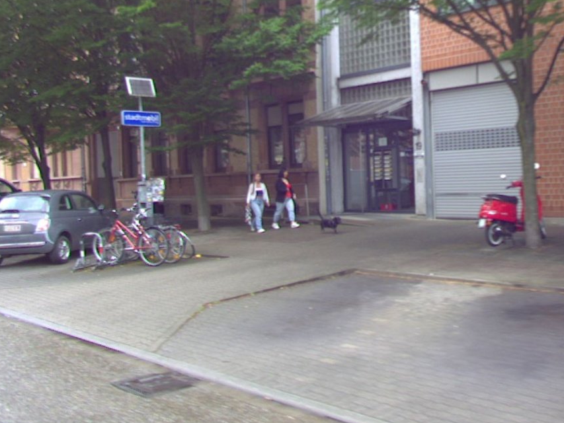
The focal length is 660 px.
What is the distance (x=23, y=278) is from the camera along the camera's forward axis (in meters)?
13.2

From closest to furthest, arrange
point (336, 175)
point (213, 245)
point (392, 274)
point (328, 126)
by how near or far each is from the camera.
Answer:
point (392, 274) → point (213, 245) → point (328, 126) → point (336, 175)

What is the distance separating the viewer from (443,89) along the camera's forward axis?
16.2 meters

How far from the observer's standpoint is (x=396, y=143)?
699 inches

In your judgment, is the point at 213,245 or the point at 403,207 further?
the point at 403,207

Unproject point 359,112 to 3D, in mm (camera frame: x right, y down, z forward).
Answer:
(2067, -2544, 17392)

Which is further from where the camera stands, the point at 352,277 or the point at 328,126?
the point at 328,126

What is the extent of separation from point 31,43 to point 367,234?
11.0m

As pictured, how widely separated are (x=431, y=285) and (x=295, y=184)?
12.0 m

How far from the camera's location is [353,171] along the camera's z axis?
65.5 ft

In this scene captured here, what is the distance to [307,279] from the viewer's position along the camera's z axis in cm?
1002

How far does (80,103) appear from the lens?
19.4 meters

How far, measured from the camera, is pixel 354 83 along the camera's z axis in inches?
742

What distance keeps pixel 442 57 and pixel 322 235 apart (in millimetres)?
5289

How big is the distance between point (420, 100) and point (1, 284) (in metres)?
10.1

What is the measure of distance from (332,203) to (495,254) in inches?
357

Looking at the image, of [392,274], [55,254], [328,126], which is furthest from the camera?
[328,126]

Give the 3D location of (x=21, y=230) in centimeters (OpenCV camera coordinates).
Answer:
(-504, 34, 1423)

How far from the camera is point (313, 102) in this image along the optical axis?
19.9 m

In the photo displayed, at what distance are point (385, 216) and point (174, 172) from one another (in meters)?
10.6

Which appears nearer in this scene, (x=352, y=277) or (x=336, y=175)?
(x=352, y=277)

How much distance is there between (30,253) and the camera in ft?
46.2

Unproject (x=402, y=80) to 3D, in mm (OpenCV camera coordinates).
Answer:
(3265, -3428, 17465)
